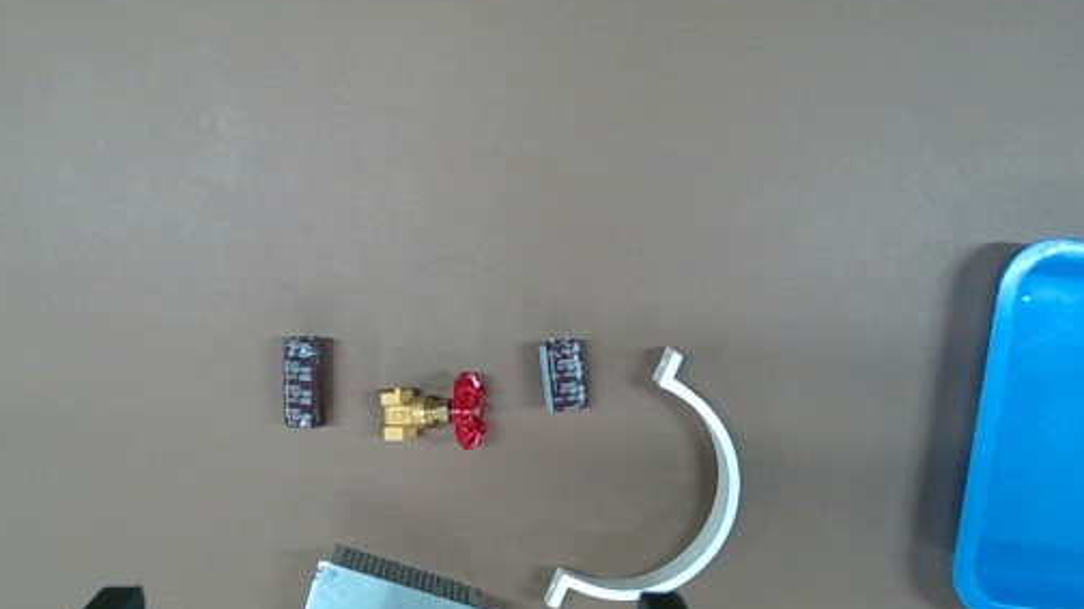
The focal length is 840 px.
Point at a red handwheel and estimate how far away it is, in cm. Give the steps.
Pixel: (467, 399)
Opposite edges: (468, 373), (468, 448)
Span in the image = 448 - 373 = 75 px
Real span ~ 5.0 cm
Distance from the camera = focal length * real span / span in the image = 840 * 5.0 / 75 = 56.0 cm
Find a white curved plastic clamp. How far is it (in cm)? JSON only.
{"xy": [702, 549], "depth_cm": 58.0}
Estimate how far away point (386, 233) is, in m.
0.591
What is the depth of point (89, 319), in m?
0.602
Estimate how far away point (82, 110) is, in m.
0.591
